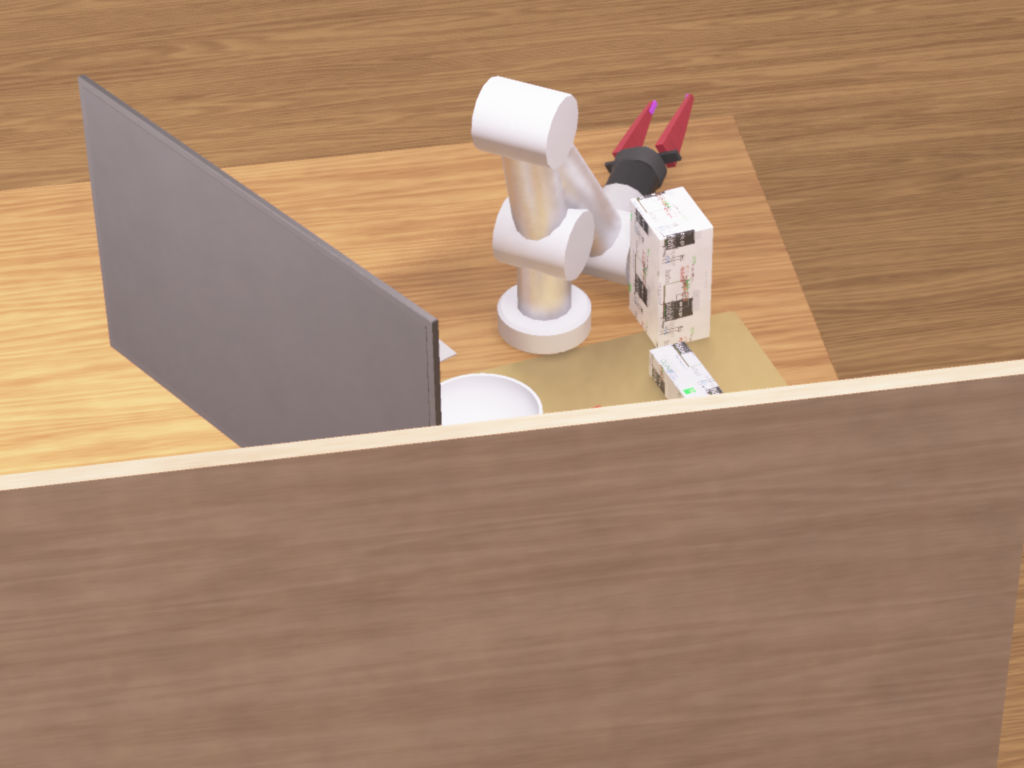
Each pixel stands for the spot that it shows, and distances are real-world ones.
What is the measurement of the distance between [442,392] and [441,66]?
2171 mm

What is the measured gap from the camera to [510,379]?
3.472m

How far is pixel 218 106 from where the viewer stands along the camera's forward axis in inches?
215.27

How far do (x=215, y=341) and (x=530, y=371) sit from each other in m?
0.448

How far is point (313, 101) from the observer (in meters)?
5.476

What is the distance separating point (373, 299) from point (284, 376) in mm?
244

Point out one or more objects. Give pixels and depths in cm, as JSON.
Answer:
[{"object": "box", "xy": [670, 267], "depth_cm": 351.1}]

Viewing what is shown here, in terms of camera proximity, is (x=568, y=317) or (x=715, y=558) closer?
(x=715, y=558)

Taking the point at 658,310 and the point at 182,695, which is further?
the point at 658,310

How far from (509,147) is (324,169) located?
56.8 cm

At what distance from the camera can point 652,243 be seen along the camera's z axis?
3.507m

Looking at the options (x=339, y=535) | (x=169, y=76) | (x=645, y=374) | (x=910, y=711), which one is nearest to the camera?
(x=339, y=535)

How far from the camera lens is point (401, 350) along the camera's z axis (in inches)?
116.53

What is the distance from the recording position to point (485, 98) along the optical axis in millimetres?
3363

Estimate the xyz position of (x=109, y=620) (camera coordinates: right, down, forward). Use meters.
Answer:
(-0.362, 0.213, 2.761)

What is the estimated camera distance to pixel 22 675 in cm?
278.5

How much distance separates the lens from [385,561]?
9.092 feet

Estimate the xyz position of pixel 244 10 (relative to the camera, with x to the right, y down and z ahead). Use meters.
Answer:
(-0.499, -0.696, 5.723)
